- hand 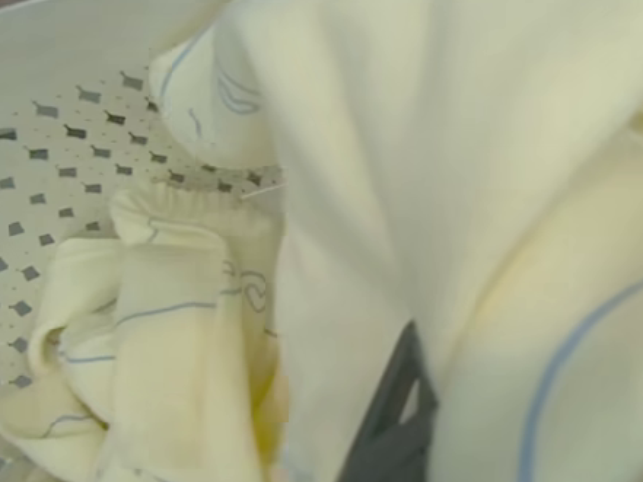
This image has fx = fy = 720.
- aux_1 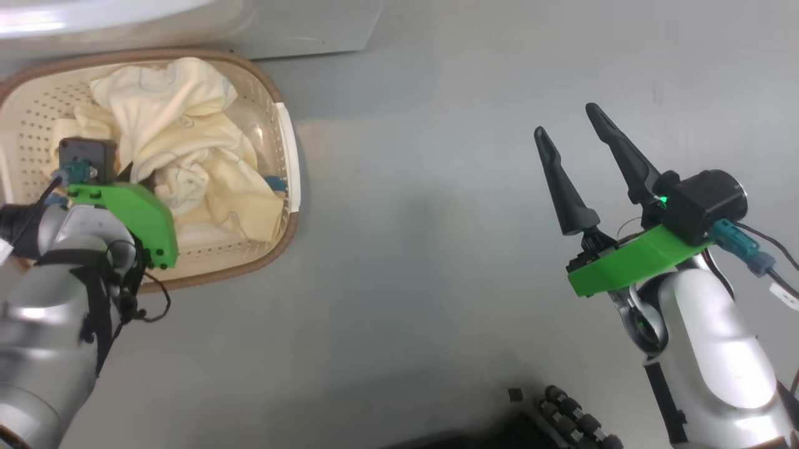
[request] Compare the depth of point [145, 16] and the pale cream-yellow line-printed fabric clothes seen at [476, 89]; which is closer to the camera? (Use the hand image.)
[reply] The closer one is the pale cream-yellow line-printed fabric clothes seen at [476, 89].
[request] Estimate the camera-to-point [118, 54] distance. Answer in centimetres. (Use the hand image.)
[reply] It's about 19.6 cm away.
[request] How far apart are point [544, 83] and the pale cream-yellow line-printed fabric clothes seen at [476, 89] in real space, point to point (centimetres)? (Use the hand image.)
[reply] It's about 0.9 cm.
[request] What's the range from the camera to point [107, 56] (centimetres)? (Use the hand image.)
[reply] The depth is 19.6 cm.
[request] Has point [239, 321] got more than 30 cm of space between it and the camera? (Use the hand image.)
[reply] No
